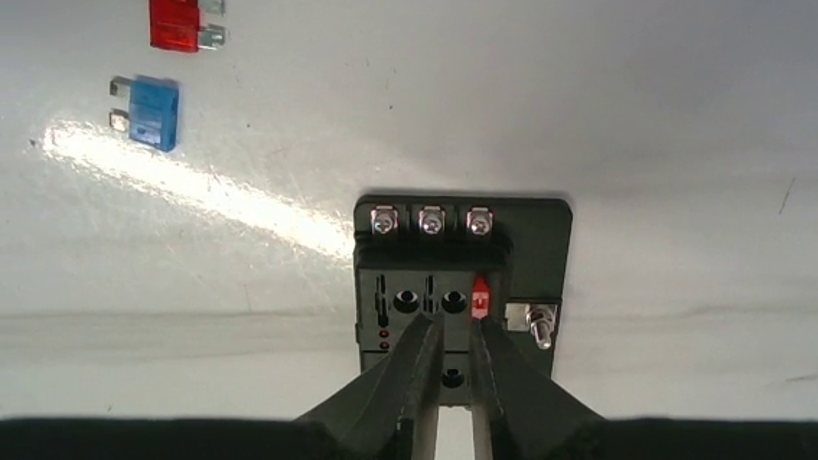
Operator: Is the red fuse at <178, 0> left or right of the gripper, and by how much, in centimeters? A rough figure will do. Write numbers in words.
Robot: Left: seven centimetres.
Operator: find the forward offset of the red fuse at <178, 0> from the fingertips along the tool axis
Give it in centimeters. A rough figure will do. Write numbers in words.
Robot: Seven centimetres.
